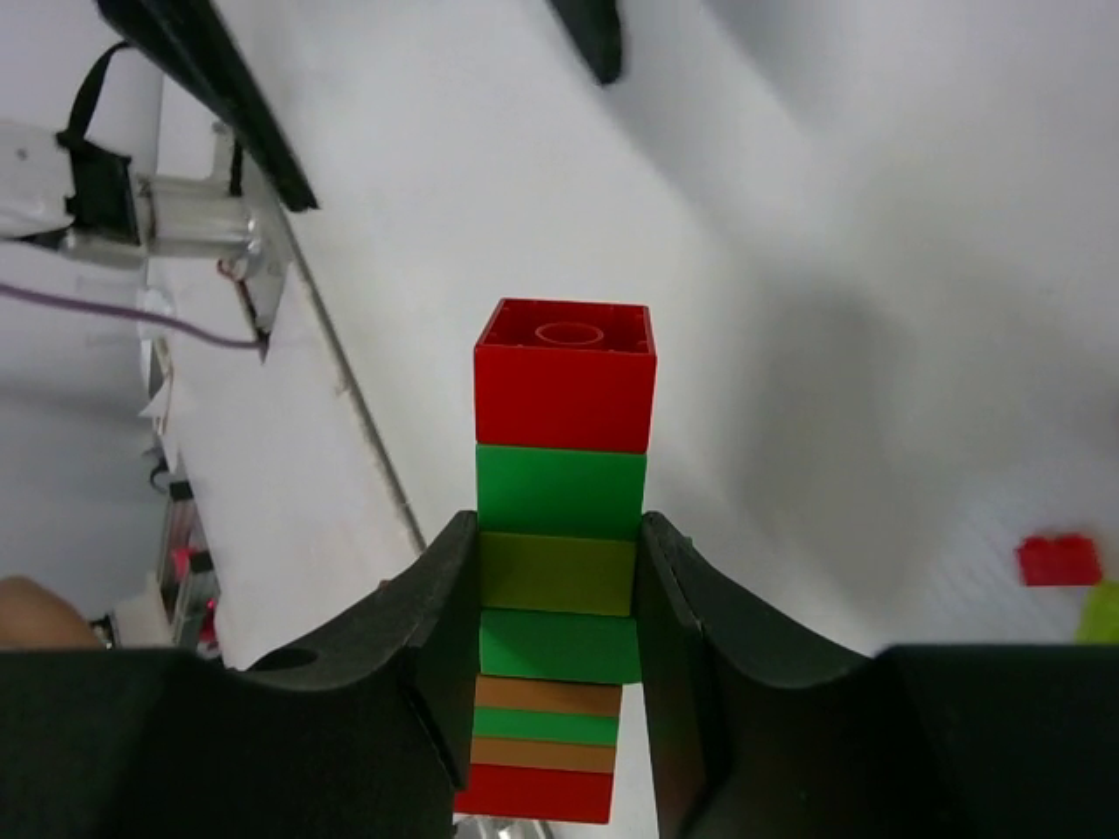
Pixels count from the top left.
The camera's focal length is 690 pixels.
the lego block at pixel [565, 371] grasp width (centimeters): 3.1
the lego block at pixel [565, 371] camera distance (centimeters): 12.0
the lime brick at pixel [502, 724] camera distance (centimeters): 15.3
